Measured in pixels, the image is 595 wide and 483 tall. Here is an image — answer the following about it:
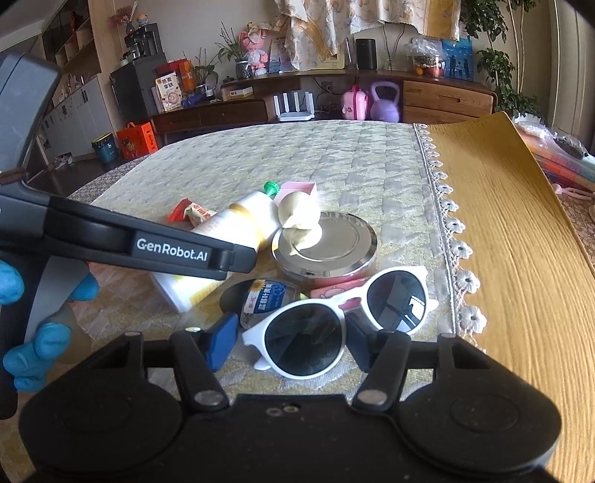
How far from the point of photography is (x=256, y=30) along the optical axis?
1427mm

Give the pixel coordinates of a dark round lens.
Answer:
[304,339]

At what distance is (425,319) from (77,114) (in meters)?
3.932

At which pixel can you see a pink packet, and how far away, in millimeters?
(335, 288), 162 millimeters

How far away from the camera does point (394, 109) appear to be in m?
1.287

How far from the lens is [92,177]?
208.7 centimetres

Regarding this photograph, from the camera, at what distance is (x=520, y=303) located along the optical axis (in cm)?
15.0

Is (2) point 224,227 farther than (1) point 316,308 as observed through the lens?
Yes

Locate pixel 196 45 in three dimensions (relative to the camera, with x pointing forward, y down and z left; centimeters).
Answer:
(170.4, -172.0, 79.0)

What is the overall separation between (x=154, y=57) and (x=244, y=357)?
8.799ft

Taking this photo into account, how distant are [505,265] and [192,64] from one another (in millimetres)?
2546

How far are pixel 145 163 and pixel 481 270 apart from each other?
55.5 cm

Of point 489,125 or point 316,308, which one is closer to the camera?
point 316,308

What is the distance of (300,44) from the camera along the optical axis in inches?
54.39

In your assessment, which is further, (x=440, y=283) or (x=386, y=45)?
(x=386, y=45)

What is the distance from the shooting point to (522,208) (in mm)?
231

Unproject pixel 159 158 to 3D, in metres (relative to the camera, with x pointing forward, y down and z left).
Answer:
(0.479, -0.189, 0.262)

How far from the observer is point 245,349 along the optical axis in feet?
0.531

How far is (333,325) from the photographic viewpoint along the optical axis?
0.474 feet
